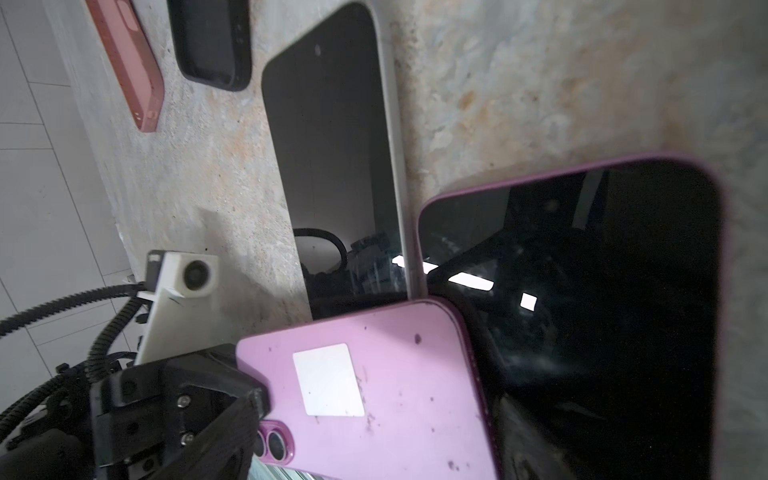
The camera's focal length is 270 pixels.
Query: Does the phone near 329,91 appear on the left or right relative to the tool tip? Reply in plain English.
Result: The phone near 329,91 is positioned to the gripper's left.
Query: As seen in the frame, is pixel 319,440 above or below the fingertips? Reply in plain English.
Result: In the frame, pixel 319,440 is below the fingertips.
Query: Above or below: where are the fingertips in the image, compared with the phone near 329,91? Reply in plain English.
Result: In the image, the fingertips are below the phone near 329,91.
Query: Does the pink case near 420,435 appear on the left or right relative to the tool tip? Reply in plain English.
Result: The pink case near 420,435 is positioned to the gripper's right.
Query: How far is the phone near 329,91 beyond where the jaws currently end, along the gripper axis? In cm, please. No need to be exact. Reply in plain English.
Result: Along the tool axis, the phone near 329,91 sits beyond the tool tip by 6 centimeters.
